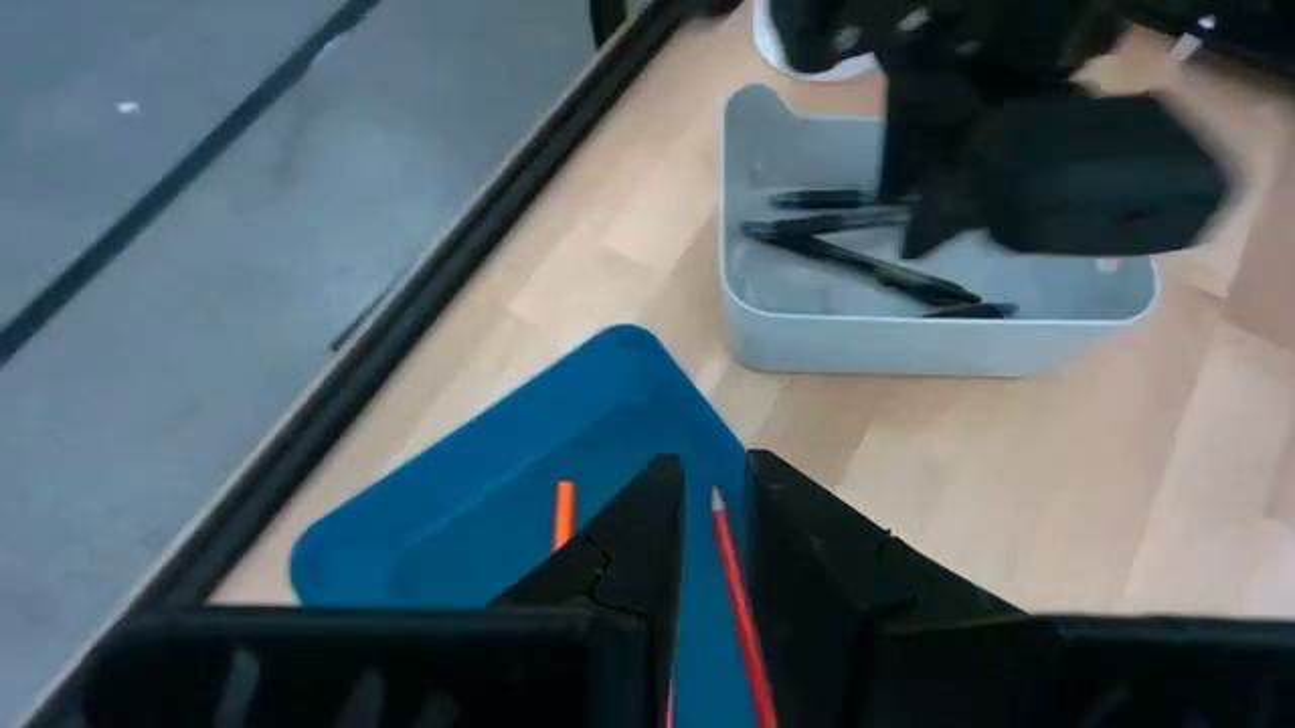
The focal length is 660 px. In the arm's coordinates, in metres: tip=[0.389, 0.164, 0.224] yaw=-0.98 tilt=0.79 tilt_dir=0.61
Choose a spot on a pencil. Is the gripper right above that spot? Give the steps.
Pencil: pixel (717, 498)
Spot straight below the gripper: (687, 612)
Gap right in the picture ≈ 0.017 m
Gap up in the picture ≈ 0.056 m
Picture right, in the arm's axes = (cos(yaw), sin(yaw)) = (cos(-0.98), sin(-0.98)) = (0.557, -0.830)
Picture up, in the arm's axes = (-sin(yaw), cos(yaw)) = (0.830, 0.557)
Move = gap right · picture right + gap up · picture up = 0.017 · (0.557, -0.830) + 0.056 · (0.830, 0.557) = (0.056, 0.017) m
Goal = tip + move = (0.389, 0.164) + (0.056, 0.017) = (0.445, 0.181) m
Length of the move = √(0.056² + 0.017²) = 0.059 m
Lined up (within 0.02 m)? 0.059 ≥ 0.02, so no
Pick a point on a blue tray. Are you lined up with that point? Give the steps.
Blue tray: pixel (434, 538)
Spot straight below the gripper: (687, 612)
Gap right in the picture ≈ -0.130 m
Gap up in the picture ≈ 0.036 m
Picture right, in the arm's axes = (cos(yaw), sin(yaw)) = (cos(-0.98), sin(-0.98)) = (0.557, -0.830)
Picture up, in the arm's axes = (-sin(yaw), cos(yaw)) = (0.830, 0.557)
Move = gap right · picture right + gap up · picture up = -0.130 · (0.557, -0.830) + 0.036 · (0.830, 0.557) = (-0.043, 0.128) m
Goal = tip + move = (0.389, 0.164) + (-0.043, 0.128) = (0.346, 0.292) m
Length of the move = √((-0.043)² + 0.128²) = 0.135 m
Lined up (within 0.02 m)? 0.135 ≥ 0.02, so no
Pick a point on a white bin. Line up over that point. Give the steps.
White bin: pixel (812, 320)
Spot straight below the gripper: (687, 612)
Gap right in the picture ≈ 0.058 m
Gap up in the picture ≈ 0.119 m
Picture right, in the arm's axes = (cos(yaw), sin(yaw)) = (cos(-0.98), sin(-0.98)) = (0.557, -0.830)
Picture up, in the arm's axes = (-sin(yaw), cos(yaw)) = (0.830, 0.557)
Move = gap right · picture right + gap up · picture up = 0.058 · (0.557, -0.830) + 0.119 · (0.830, 0.557) = (0.131, 0.018) m
Goal = tip + move = (0.389, 0.164) + (0.131, 0.018) = (0.520, 0.182) m
Length of the move = √(0.131² + 0.018²) = 0.132 m
Already lined up (within 0.02 m)? 0.132 ≥ 0.02, so no
